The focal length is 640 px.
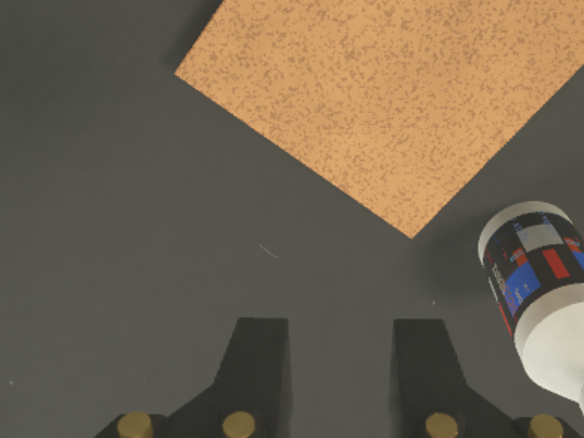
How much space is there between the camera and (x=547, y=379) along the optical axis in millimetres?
340

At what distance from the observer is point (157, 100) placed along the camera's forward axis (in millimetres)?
403

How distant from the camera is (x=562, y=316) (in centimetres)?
33.2

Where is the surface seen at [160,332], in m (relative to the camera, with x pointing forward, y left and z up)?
(0.495, 0.100, -0.087)

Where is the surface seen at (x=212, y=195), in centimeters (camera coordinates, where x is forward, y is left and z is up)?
(43.5, 5.3, 1.5)

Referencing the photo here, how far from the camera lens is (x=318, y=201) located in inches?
17.09

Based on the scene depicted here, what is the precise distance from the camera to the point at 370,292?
0.471 metres

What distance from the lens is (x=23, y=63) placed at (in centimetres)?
39.4

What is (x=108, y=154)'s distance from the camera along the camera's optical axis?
1.384 ft

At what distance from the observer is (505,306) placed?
38.1 cm
